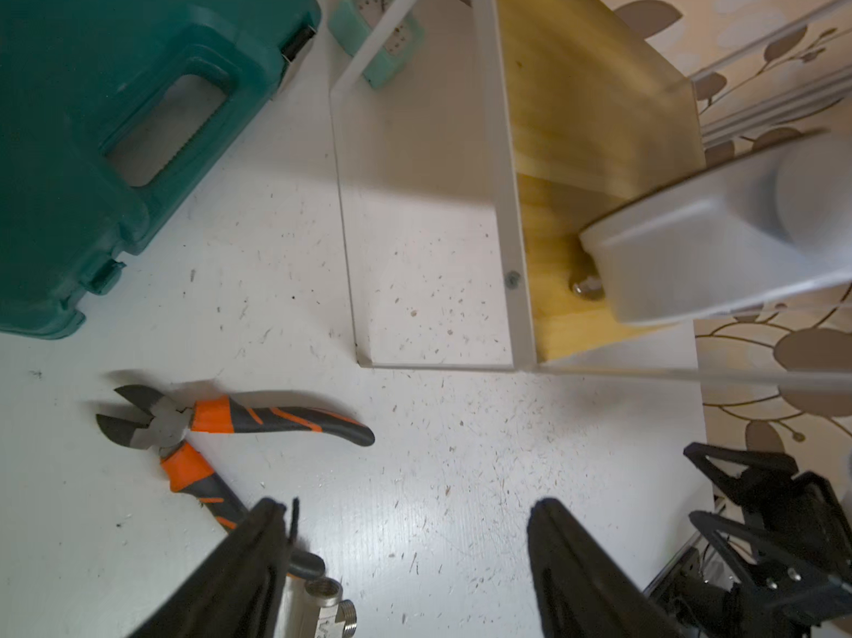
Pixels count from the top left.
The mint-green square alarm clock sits 330 mm from the gripper's fingertips.
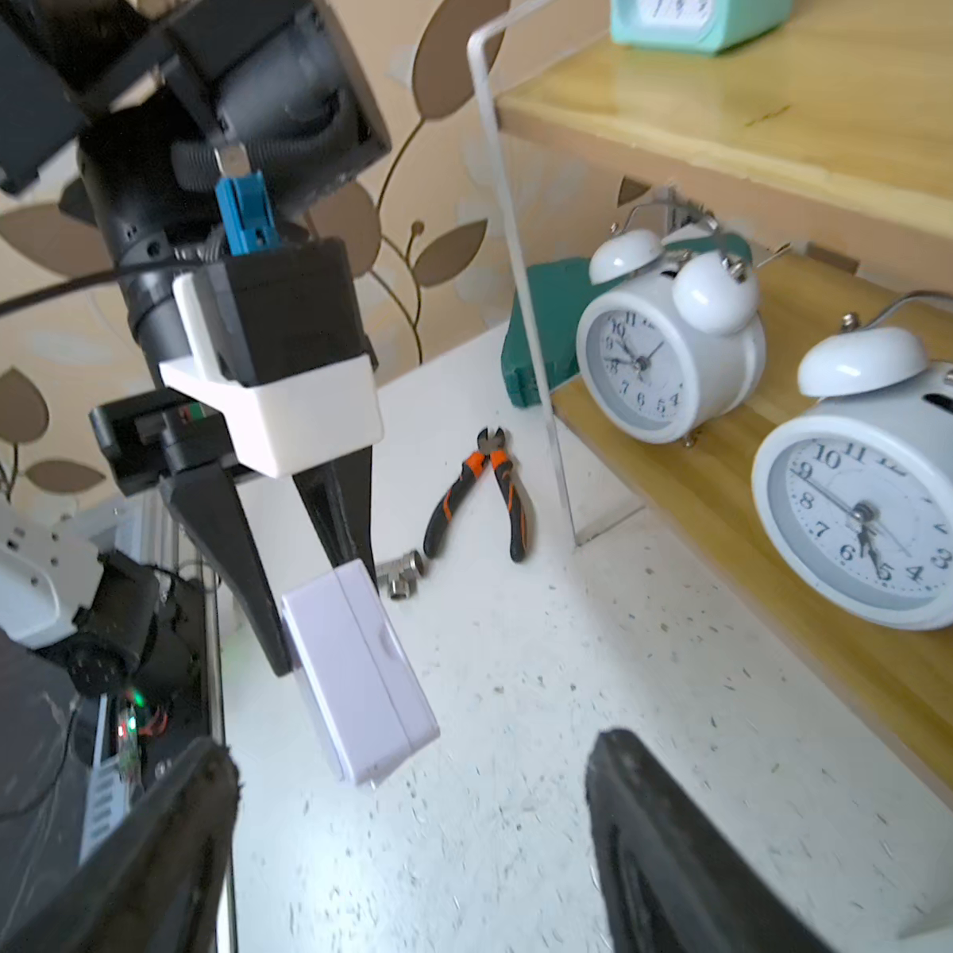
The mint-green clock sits 231 mm from the gripper's fingertips.
